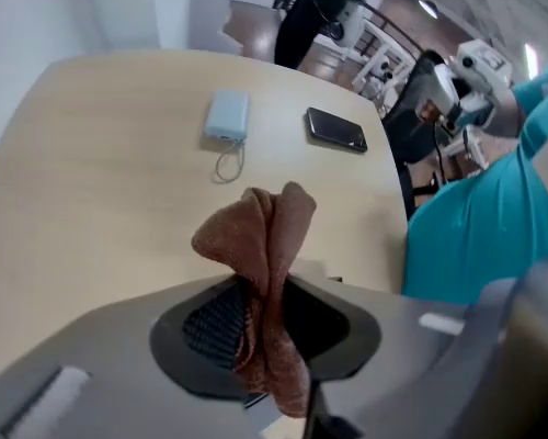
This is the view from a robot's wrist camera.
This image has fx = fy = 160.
Input: Find the distance between the point at (281, 119) and the camera. Round it. Write numbers in words.
Output: Twenty-eight centimetres
Input: The cloth at (260, 244) is how far from the camera? Round it. Write numbers in words.
Output: Eleven centimetres
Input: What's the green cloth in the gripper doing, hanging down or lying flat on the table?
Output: It's brown, not green, and it's held in the gripper.
Input: How far from the camera would you say the point at (385, 103) is? Round it. Write numbers in words.
Output: One hundred sixty-six centimetres
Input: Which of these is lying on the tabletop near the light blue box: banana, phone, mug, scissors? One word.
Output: phone
Input: Depth estimate for the point at (323, 274), please. Round it. Write numbers in words.
Output: Twenty-six centimetres
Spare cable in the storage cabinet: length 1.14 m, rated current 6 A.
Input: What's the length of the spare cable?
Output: 1.14 m
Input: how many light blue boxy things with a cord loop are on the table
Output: Just one
